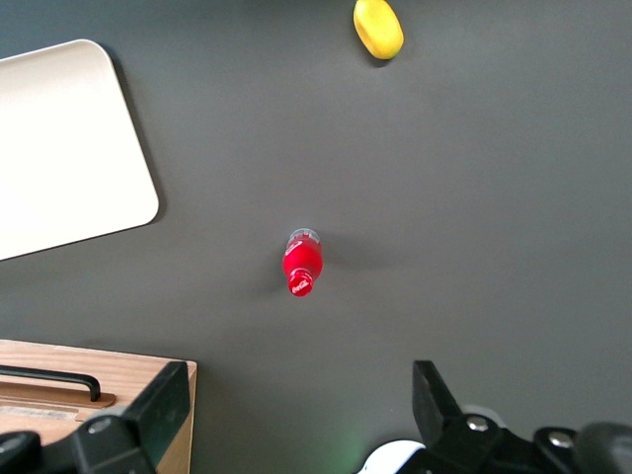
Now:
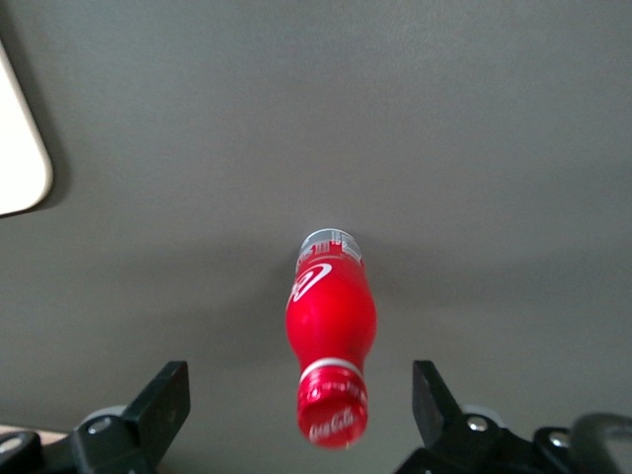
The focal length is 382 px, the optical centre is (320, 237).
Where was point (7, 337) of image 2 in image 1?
[129, 294]
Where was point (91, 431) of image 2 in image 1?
on the gripper
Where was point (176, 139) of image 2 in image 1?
[224, 186]
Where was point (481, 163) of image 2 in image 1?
[377, 192]
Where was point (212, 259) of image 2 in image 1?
[242, 246]
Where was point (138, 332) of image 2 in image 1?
[201, 289]
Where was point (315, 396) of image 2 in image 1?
[293, 278]
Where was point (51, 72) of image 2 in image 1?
[163, 155]
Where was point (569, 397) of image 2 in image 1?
[439, 317]
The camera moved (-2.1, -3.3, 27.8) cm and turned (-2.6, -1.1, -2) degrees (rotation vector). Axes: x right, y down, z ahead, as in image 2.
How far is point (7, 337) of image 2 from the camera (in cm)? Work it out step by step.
Same point in image 1: (129, 294)
Lens distortion: small
With the camera's turn undone = (129, 294) rotated by (2.6, 1.1, 2) degrees = (138, 269)
Parallax in x = 138 - 7 = 131 px
Pixels from centre = 138 - 320 = -182 px
Depth = (focal length · move right - pixels from centre · move ahead) / parallax = (382 · (-2.1) - (-182) · 27.8) / 131 = (-802.2 - (-5059.6)) / 131 = 4257.4 / 131 = 32.5 cm
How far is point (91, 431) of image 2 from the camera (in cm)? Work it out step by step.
Same point in image 1: it moves with the camera, so can't triangulate
Estimated depth ≈ 9.6 cm
